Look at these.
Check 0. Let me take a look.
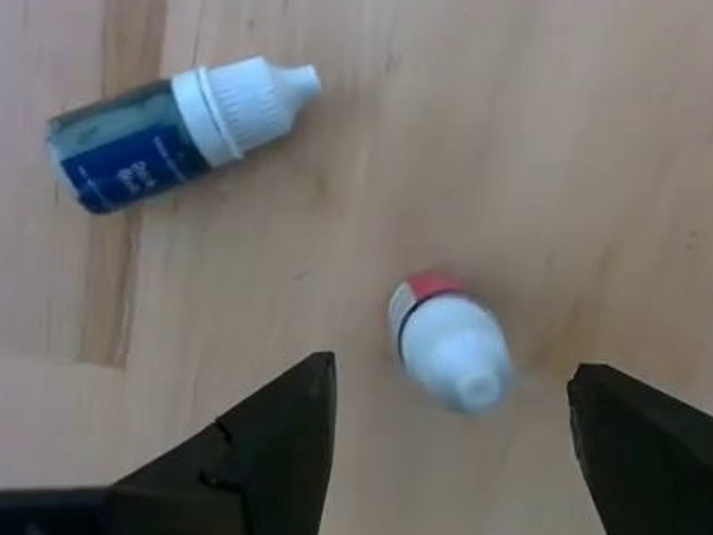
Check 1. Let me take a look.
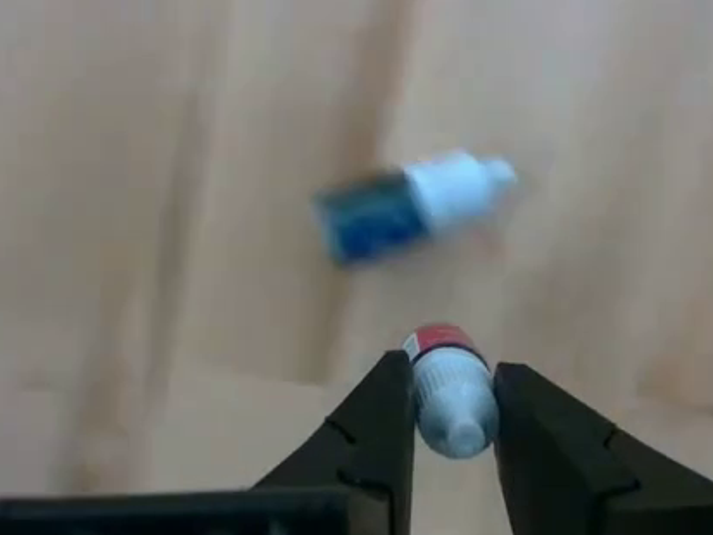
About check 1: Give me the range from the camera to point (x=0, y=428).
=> 5.8in
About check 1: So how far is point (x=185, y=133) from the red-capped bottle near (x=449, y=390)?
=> 3.6in
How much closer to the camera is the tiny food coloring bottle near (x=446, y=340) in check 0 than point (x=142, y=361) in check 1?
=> 2.2in
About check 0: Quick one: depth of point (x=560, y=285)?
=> 4.9in
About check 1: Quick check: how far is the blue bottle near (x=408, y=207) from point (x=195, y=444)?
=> 3.4in
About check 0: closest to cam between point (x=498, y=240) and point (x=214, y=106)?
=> Point (x=214, y=106)
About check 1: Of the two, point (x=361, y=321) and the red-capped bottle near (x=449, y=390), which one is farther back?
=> Point (x=361, y=321)
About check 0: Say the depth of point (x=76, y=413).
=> 5.0in
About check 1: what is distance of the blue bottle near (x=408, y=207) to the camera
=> 5.0in
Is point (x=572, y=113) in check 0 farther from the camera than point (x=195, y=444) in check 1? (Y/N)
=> N
